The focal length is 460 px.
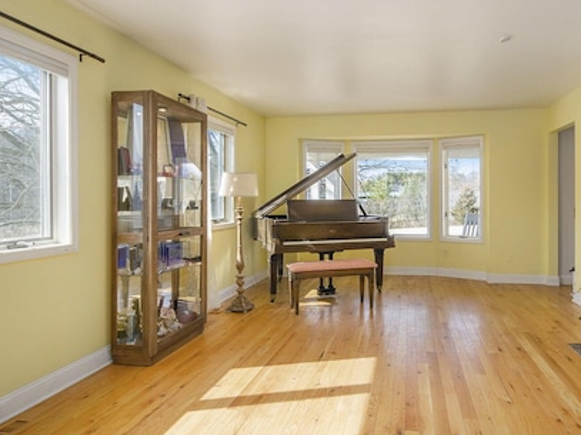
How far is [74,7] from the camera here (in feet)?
10.6

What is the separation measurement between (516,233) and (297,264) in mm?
3345

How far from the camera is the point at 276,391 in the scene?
2876mm

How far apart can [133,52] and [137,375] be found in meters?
2.49

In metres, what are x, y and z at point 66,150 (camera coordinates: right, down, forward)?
(-1.42, -0.42, 3.18)

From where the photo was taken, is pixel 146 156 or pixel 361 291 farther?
pixel 361 291

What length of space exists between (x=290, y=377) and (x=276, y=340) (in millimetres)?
884

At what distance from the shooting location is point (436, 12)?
10.3 ft

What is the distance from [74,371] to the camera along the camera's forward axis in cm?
318

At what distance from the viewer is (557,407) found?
2443 mm

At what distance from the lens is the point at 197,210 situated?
4.24 metres

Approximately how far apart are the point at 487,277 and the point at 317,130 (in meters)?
3.32

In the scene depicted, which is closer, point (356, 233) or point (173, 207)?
point (173, 207)

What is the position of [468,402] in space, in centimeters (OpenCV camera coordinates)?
(104, 108, 256)

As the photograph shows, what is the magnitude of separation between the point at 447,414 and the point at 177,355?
2102 millimetres

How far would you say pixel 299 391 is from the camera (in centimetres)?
286

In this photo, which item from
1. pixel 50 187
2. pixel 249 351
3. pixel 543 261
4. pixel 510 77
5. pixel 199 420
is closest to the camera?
pixel 199 420

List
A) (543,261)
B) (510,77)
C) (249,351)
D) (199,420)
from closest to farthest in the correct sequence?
(199,420) < (249,351) < (510,77) < (543,261)

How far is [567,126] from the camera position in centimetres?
544

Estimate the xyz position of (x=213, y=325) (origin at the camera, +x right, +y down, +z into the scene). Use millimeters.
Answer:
(-722, 1043, 4513)

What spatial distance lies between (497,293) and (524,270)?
0.94m

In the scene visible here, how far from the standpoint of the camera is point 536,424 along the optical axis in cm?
226

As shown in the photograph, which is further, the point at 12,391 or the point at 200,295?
the point at 200,295
